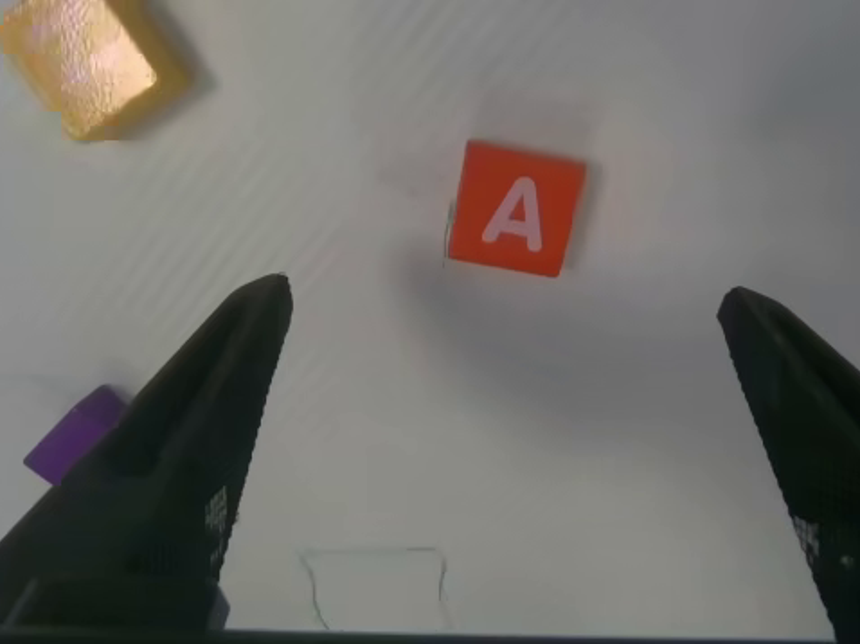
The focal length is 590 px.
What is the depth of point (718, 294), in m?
0.17
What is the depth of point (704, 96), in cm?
15.0
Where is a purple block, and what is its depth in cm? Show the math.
Location: (90, 420)
Edges: (38, 474), (116, 392)
Size in pixels = √((116 - 38)² + (474 - 392)²) = 113 px
Physical size ≈ 3.3 cm
Depth = focal length × physical size / size in pixels = 590 × 3.3 / 113 = 17.2 cm
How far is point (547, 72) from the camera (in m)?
0.15
